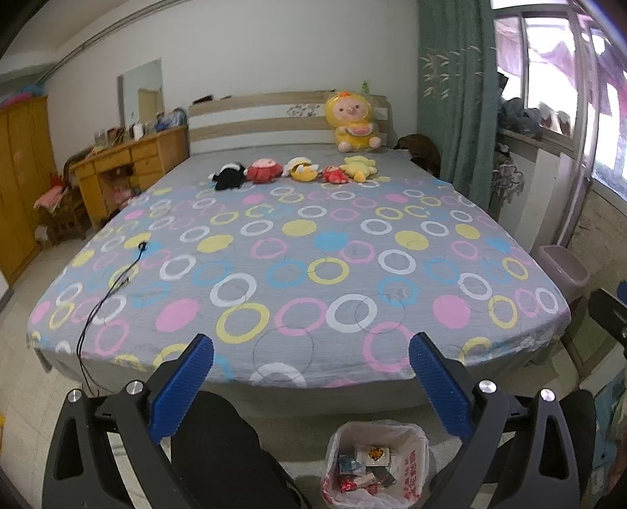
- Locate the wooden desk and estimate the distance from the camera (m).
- 122,160, 1.520 m
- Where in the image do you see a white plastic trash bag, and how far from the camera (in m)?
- 410,462, 0.422 m
